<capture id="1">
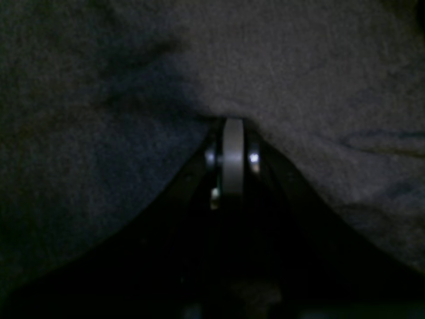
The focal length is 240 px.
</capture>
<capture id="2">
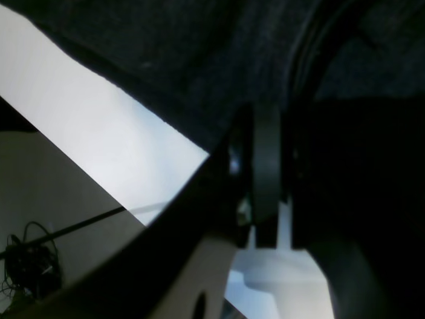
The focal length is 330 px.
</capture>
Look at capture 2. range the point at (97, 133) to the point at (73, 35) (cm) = 5.2
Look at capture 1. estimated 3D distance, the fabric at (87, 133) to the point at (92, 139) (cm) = 0.4
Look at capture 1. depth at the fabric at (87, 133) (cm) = 11.4
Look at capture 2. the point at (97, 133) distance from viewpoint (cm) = 20.3
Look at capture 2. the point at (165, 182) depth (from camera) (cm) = 17.9
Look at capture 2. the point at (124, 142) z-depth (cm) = 19.1
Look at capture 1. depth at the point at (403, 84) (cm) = 10.2
